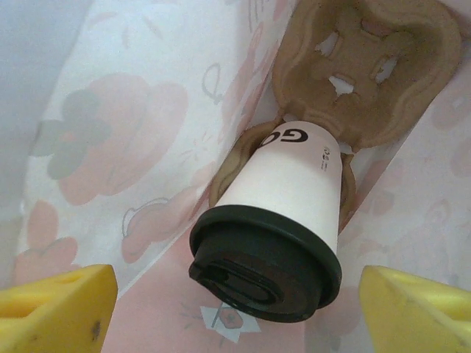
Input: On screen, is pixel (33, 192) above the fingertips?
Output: yes
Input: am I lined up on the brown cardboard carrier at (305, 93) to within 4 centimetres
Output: no
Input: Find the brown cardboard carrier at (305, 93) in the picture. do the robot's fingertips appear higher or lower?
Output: lower
